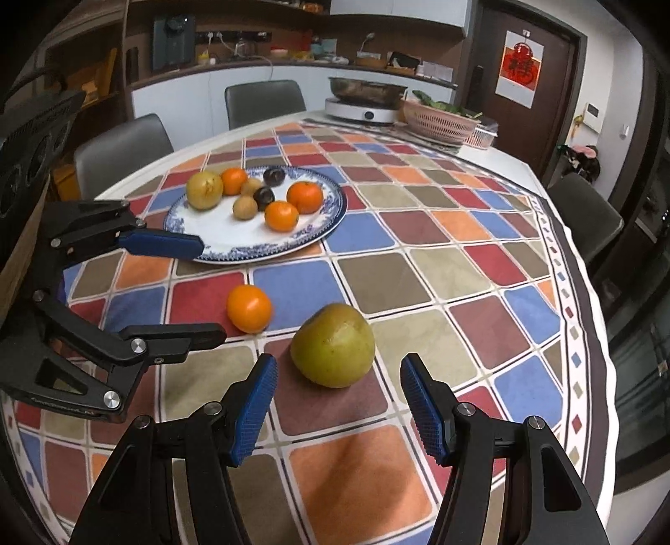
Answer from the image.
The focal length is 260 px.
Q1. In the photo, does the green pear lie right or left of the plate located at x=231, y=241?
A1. Right

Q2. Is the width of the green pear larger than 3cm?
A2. Yes

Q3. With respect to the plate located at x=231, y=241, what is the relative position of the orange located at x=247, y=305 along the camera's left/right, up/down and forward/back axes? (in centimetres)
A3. Right by 4.8cm / down by 5.8cm / back by 7.7cm

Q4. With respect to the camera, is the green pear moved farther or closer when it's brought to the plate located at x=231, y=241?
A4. Farther

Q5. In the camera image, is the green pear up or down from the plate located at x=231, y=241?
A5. Down

